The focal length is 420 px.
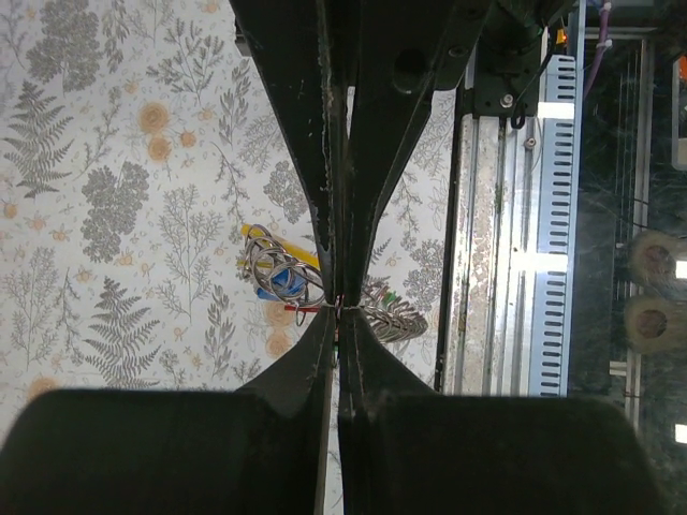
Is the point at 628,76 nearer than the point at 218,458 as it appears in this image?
No

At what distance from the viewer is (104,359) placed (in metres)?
0.502

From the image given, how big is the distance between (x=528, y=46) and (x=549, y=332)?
31.2 centimetres

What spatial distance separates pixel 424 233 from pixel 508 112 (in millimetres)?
165

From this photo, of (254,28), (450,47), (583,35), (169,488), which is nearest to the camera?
(169,488)

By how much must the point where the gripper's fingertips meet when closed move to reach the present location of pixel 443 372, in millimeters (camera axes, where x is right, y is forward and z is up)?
(112, 313, -103)

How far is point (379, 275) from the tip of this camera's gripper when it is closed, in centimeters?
32.9

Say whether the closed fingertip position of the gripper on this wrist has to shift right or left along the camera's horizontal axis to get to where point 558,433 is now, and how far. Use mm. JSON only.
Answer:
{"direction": "right", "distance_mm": 20}

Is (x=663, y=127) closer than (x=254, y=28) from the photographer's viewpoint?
No

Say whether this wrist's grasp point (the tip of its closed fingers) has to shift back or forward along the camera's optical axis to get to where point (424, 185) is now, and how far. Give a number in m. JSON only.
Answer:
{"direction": "forward", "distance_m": 0.328}

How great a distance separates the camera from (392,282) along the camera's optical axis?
1.552 ft

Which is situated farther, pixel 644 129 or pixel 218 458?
pixel 644 129

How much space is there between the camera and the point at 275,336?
0.483 meters

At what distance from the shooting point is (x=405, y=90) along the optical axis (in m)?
0.094

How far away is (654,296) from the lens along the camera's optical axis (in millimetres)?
442

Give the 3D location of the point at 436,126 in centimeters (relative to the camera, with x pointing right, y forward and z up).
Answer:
(10.4, 48.0, 15.8)

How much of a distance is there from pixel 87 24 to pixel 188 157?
0.233 m

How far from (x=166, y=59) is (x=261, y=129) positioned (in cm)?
15.8

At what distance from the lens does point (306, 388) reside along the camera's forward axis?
0.075 meters

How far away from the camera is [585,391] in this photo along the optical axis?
0.443 metres

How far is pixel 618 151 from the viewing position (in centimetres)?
45.6

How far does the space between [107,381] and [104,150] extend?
0.939 ft

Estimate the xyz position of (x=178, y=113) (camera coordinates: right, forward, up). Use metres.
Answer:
(-0.208, 0.514, 0.186)

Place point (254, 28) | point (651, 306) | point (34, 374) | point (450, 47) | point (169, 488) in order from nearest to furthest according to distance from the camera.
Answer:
point (169, 488)
point (254, 28)
point (450, 47)
point (651, 306)
point (34, 374)

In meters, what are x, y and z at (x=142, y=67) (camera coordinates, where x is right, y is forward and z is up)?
(-0.259, 0.524, 0.249)

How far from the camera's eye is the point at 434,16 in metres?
0.081

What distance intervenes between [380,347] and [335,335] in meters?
0.015
